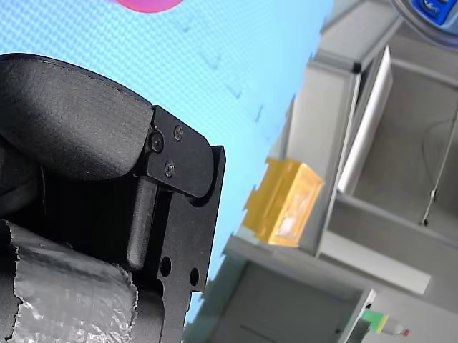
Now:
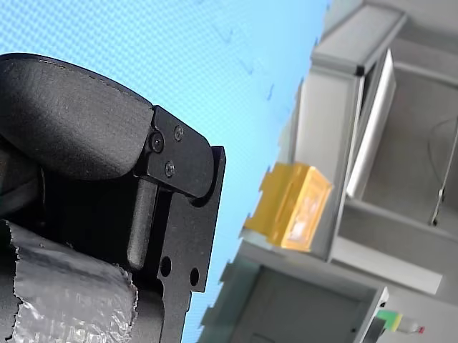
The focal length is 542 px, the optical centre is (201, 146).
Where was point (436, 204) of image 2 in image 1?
[427, 205]
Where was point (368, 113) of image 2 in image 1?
[363, 109]
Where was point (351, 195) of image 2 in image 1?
[342, 190]
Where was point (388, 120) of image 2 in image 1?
[384, 116]
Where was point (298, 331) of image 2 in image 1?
[283, 327]
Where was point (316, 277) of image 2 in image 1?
[303, 275]
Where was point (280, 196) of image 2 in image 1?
[270, 192]
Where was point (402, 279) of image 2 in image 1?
[390, 277]
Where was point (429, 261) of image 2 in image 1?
[418, 261]
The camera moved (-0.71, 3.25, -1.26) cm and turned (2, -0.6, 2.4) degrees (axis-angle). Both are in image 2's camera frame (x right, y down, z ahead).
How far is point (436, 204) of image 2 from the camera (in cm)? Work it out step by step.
Same point in image 1: (427, 205)
Lens distortion: too large to triangulate
Estimated depth ~ 217.9 cm
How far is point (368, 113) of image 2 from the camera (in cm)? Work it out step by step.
Same point in image 1: (363, 109)
Lens distortion: too large to triangulate
Estimated depth ~ 203.3 cm
